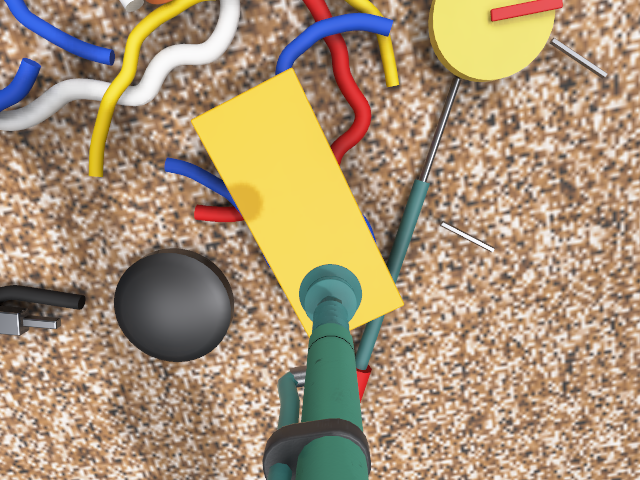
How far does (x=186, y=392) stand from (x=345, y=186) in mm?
319

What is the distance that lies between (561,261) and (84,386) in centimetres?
54.9

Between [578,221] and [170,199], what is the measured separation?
0.421 m

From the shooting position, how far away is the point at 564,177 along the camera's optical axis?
0.443 meters

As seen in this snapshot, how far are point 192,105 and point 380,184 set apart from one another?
0.202 m

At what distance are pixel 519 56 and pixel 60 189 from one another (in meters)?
0.460

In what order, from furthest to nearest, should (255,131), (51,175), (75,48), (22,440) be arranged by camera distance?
(22,440)
(51,175)
(75,48)
(255,131)

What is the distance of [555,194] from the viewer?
447 millimetres

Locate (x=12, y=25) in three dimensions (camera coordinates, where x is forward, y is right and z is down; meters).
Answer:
(0.416, -0.291, -0.203)

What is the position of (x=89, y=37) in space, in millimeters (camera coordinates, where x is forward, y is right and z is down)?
(417, -219, -192)

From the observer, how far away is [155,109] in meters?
0.433

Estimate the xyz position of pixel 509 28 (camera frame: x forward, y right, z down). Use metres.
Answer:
(0.380, 0.163, -0.182)

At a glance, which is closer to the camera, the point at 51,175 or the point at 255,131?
the point at 255,131

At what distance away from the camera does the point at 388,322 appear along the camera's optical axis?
1.589 ft

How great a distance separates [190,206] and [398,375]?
29.6 centimetres

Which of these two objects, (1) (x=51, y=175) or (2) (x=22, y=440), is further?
(2) (x=22, y=440)

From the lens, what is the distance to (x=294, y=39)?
0.392 metres

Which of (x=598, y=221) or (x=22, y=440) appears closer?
(x=598, y=221)

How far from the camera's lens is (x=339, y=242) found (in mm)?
372

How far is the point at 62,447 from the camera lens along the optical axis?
53.0 cm

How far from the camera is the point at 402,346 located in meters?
0.491

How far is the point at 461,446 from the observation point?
1.711 ft

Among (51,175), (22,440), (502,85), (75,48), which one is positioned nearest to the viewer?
(75,48)
